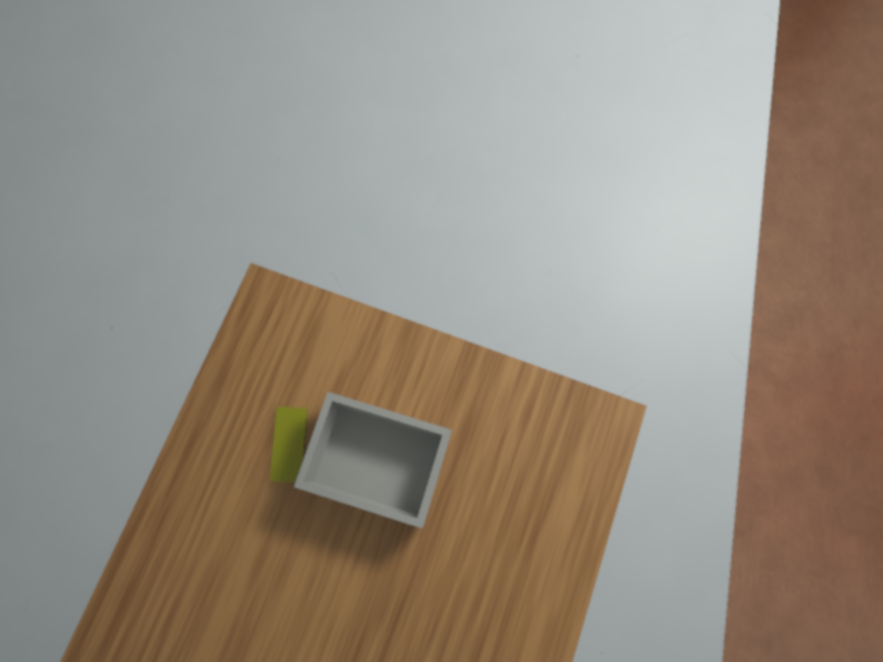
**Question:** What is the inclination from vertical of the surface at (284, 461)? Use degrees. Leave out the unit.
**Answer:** 90

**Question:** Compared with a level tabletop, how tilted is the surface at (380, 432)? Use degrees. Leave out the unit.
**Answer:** 0

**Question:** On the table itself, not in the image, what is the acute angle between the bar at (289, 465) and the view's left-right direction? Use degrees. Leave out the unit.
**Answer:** 88

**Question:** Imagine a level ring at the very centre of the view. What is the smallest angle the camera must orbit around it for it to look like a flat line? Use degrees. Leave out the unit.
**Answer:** 76

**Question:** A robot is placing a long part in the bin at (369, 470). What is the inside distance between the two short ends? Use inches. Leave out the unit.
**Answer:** 4

